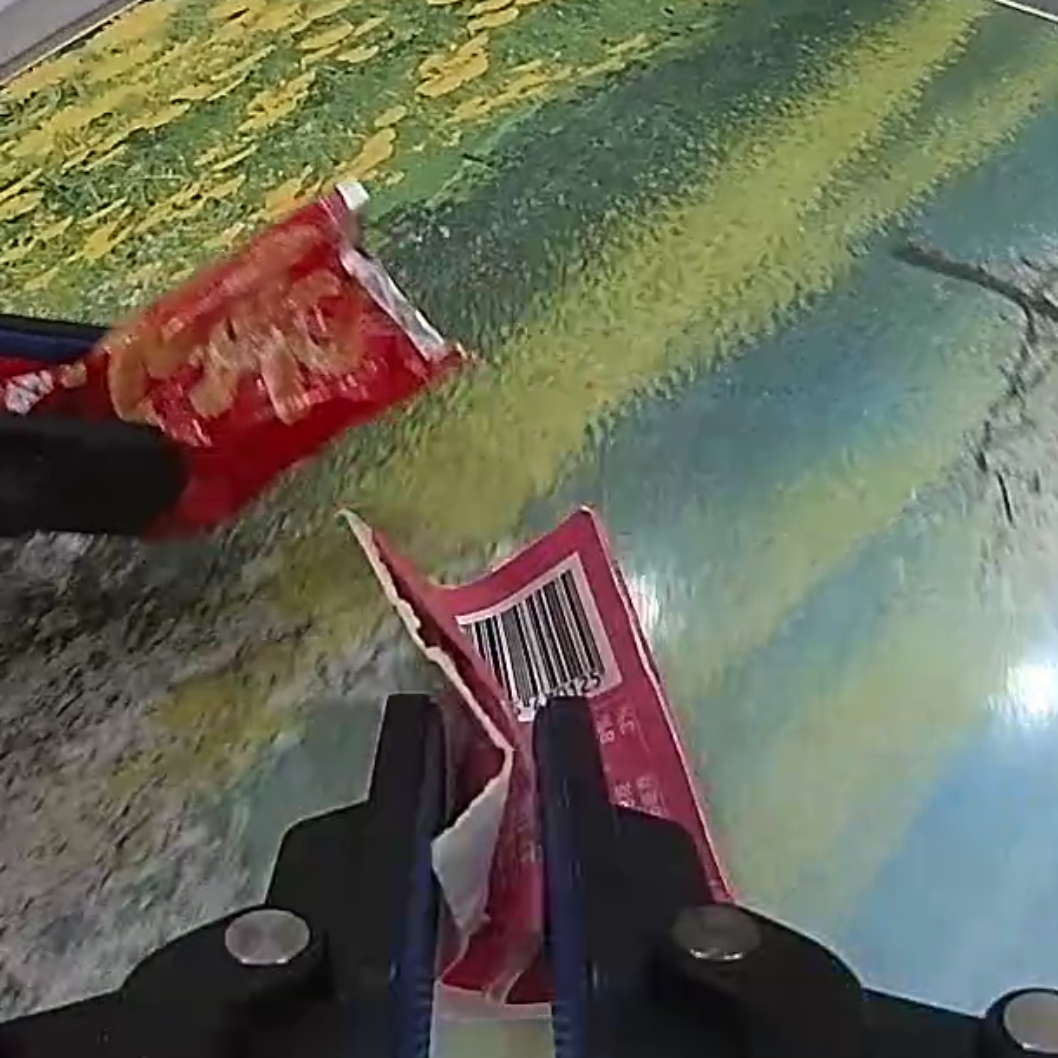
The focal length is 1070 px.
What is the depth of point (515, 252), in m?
0.23
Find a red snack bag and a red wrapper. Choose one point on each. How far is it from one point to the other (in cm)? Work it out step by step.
Red snack bag: at (292, 344), depth ≈ 16.4 cm
Red wrapper: at (543, 626), depth ≈ 14.2 cm
Offset in the image plane ≈ 5.5 cm
Depth offset = 16.4 - 14.2 = 2.2 cm
Total distance = sqrt(offset in the image plane^2 + depth offset^2) = sqrt(5.5^2 + 2.2^2) = 5.9 cm
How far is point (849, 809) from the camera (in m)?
0.14
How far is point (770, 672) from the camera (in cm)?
15.5
